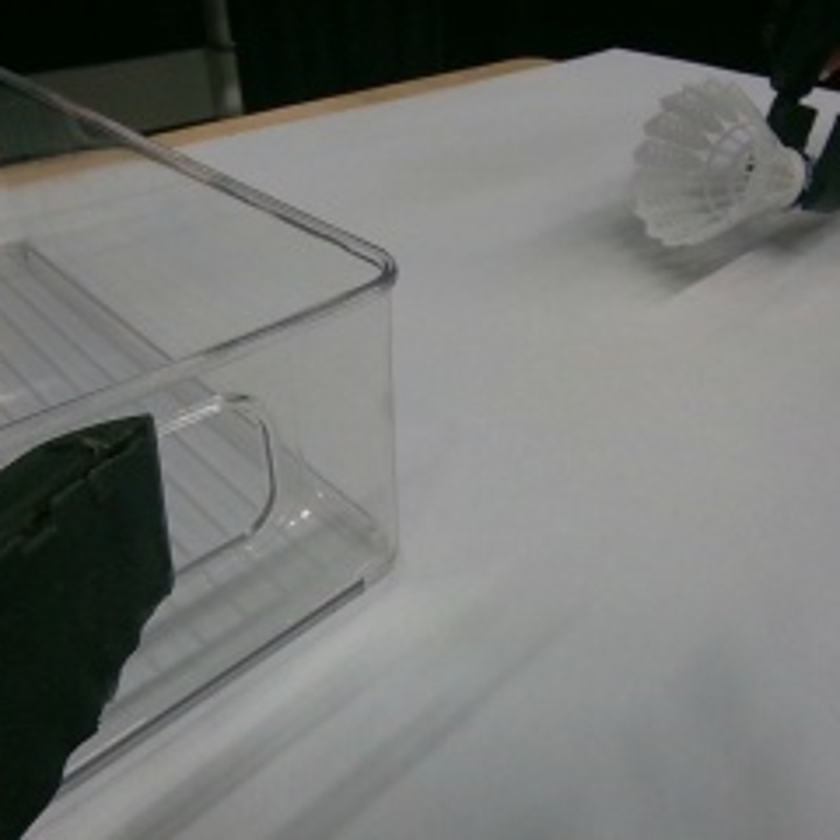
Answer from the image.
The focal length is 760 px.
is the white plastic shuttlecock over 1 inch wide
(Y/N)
Y
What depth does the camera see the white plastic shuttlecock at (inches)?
12.4
